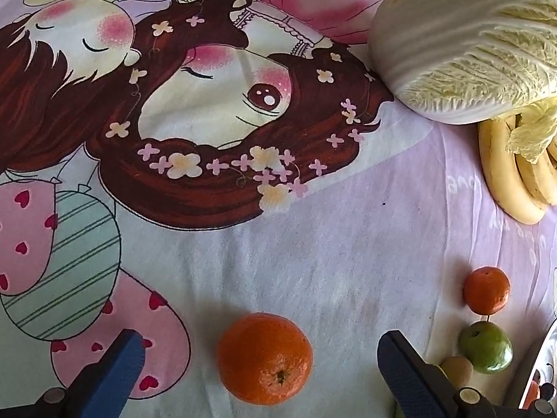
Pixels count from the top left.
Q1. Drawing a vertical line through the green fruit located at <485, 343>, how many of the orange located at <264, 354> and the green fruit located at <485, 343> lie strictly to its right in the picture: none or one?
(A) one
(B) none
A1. (B) none

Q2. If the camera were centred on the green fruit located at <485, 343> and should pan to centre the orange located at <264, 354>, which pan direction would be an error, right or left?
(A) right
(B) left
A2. (A) right

